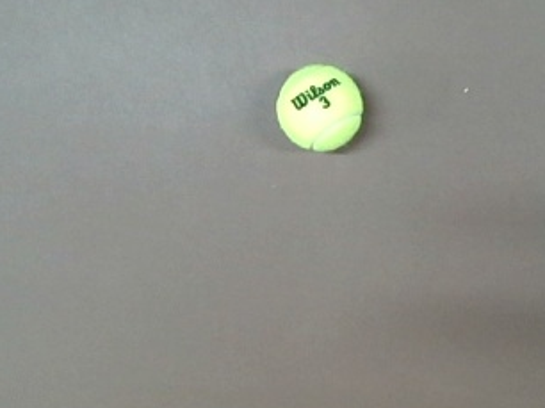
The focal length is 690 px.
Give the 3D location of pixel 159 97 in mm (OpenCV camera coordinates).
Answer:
(-94, -90, 609)

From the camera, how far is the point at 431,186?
58.4 cm

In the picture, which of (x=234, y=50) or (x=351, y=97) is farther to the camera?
(x=234, y=50)

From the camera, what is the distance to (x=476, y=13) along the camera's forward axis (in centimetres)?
56.2

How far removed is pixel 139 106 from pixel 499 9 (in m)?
0.312

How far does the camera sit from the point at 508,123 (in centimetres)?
56.9

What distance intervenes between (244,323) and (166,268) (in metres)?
0.085

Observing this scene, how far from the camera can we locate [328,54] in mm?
584

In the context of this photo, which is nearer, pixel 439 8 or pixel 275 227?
pixel 439 8

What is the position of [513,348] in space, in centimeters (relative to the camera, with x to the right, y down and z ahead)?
(21.5, 12.8, 58.8)

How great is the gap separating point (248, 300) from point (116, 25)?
25.8 cm

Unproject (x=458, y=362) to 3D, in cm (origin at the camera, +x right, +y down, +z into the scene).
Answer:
(16.6, 14.2, 59.7)

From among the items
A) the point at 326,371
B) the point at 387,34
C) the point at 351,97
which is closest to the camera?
the point at 351,97

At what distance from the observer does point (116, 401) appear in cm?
64.8

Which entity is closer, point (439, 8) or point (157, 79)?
point (439, 8)

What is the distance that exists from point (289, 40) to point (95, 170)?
202 mm

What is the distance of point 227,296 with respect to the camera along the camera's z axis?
0.621 metres

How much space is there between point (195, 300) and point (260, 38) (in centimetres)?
23.4

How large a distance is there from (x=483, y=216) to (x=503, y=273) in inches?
2.11

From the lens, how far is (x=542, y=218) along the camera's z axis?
0.573 meters

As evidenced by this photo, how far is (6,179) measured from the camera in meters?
0.637

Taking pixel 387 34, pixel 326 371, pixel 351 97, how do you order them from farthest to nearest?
pixel 326 371 → pixel 387 34 → pixel 351 97

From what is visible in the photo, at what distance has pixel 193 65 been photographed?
60.1cm
